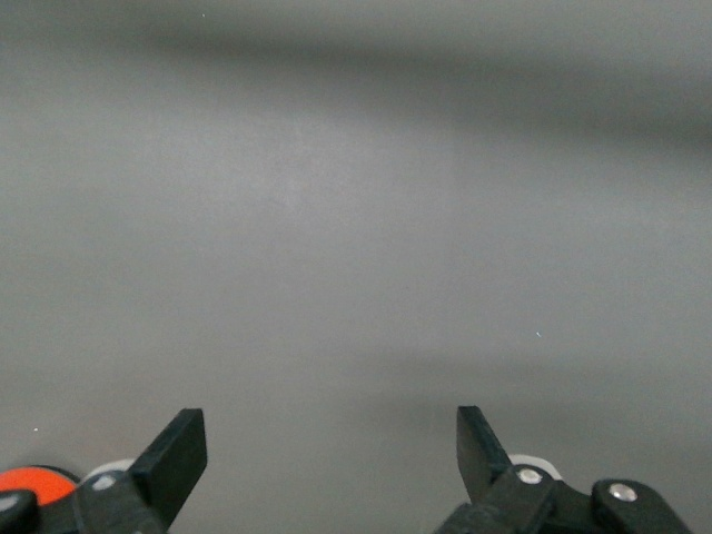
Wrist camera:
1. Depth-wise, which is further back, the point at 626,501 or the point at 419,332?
the point at 419,332
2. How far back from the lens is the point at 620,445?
around 59.5cm
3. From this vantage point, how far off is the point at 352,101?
around 57.8cm
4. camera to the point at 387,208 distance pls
around 58.5cm
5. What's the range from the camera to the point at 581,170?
around 57.6cm
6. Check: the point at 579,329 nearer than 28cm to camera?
no
